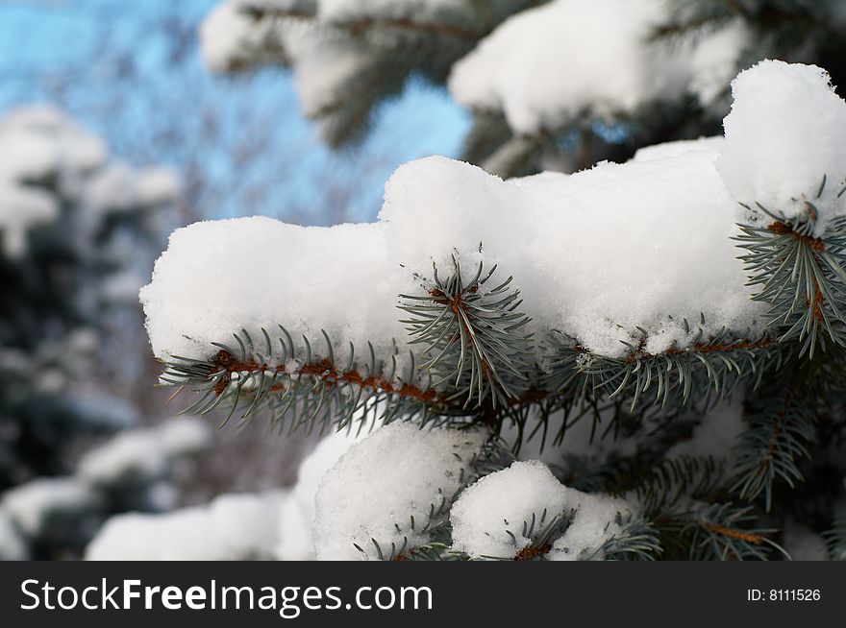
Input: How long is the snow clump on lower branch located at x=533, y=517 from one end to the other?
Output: Roughly 0.064 meters.
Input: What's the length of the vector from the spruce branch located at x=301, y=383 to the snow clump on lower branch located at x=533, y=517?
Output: Roughly 0.096 meters.
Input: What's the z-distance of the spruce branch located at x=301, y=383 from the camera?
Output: Roughly 0.407 meters.
